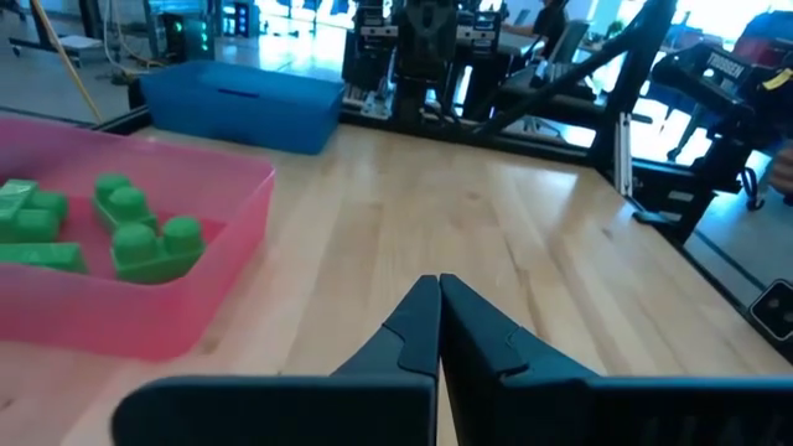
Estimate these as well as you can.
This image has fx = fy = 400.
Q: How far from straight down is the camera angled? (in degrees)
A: 60
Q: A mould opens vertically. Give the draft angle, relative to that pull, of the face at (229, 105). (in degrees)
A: 6
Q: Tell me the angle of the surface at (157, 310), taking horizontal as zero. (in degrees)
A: 88
